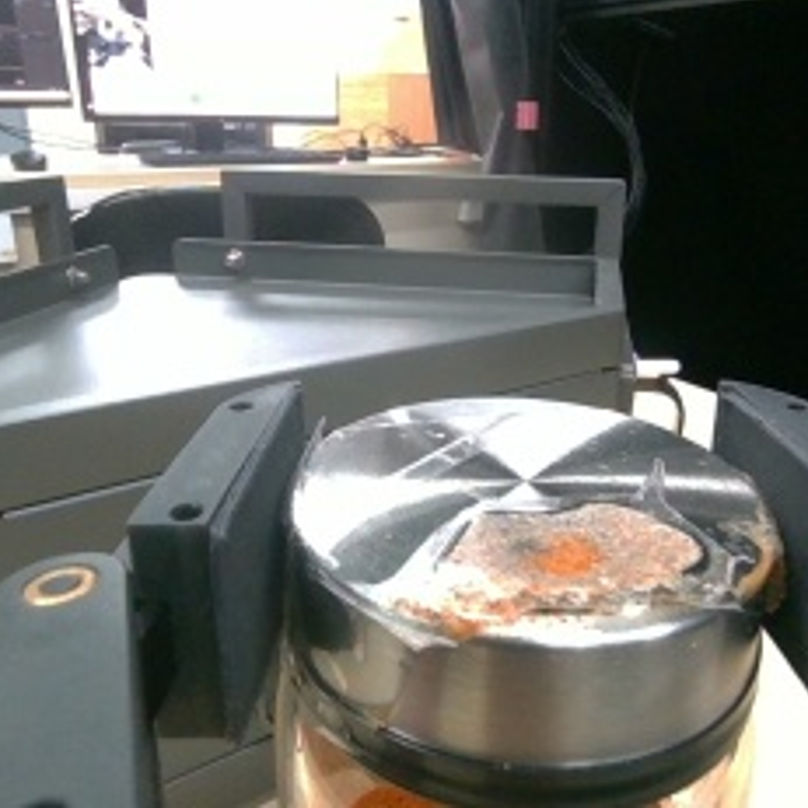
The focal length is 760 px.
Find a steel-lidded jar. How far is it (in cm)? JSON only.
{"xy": [533, 557], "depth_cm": 7.7}
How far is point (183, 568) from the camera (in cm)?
6.9
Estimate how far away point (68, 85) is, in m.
1.65
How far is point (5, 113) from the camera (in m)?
1.70
